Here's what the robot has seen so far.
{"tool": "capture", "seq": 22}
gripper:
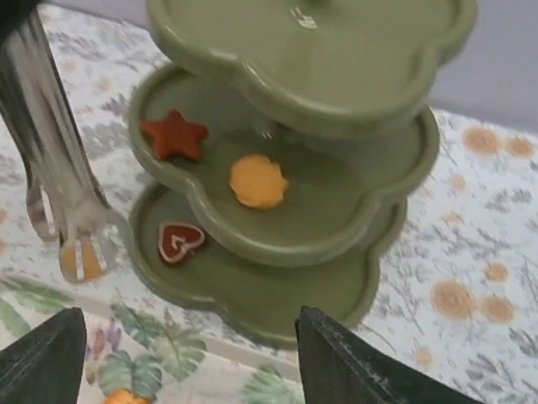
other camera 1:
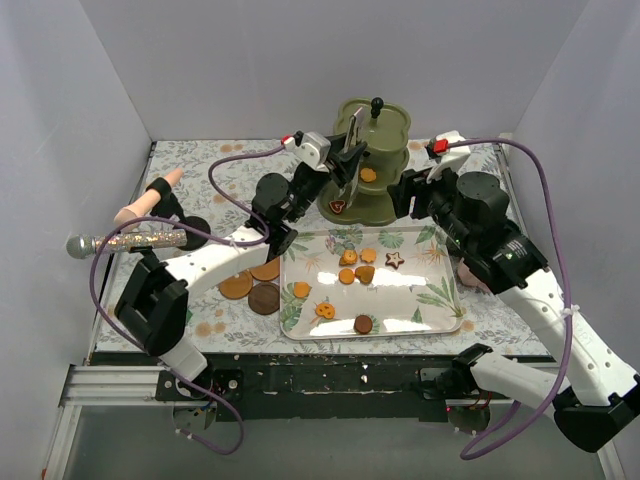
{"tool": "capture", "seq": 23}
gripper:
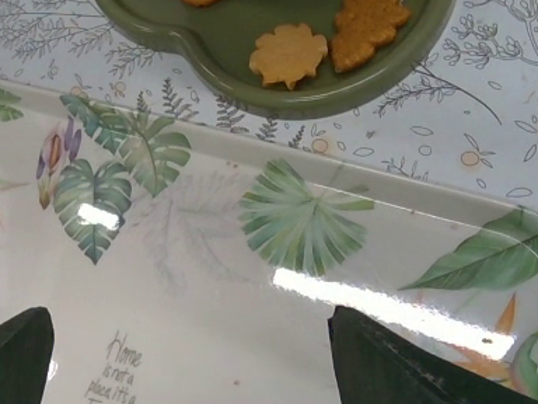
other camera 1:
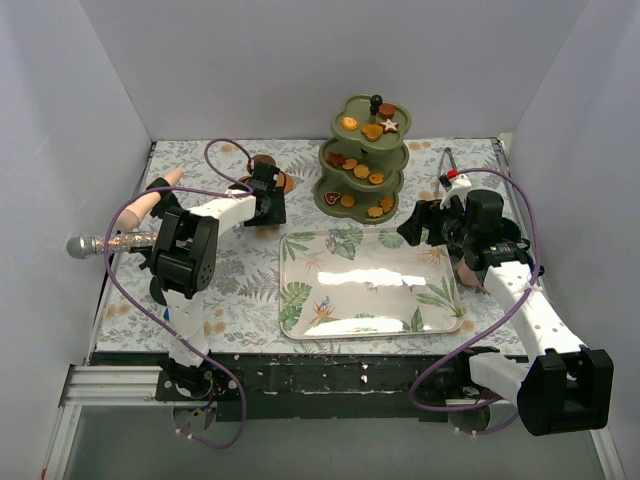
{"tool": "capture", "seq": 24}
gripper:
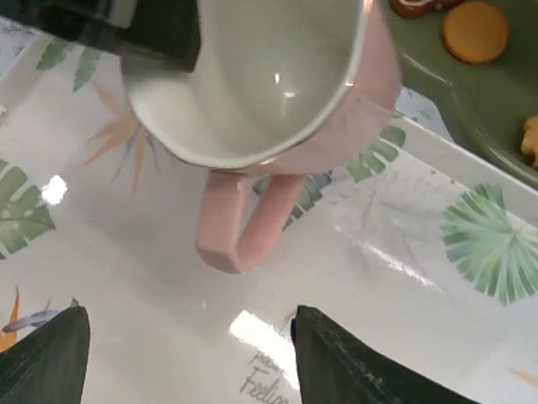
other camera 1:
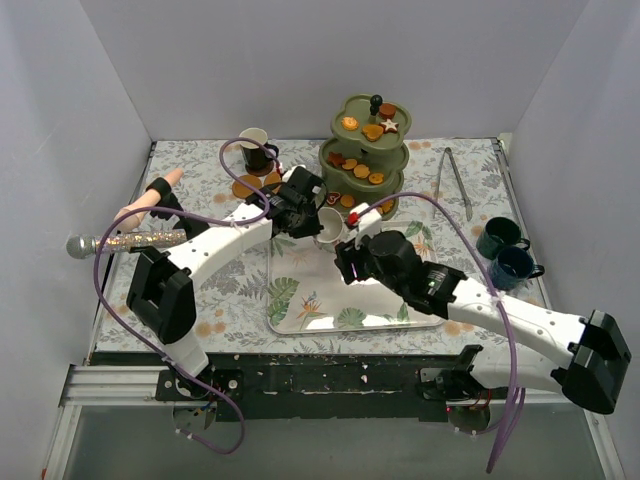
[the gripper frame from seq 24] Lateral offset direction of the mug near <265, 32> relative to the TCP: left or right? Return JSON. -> {"estimate": "right"}
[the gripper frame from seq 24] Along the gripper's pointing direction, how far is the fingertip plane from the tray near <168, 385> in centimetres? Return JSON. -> {"estimate_cm": 5.5}
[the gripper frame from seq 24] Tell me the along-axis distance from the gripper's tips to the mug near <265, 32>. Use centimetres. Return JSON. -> {"estimate_cm": 11.4}
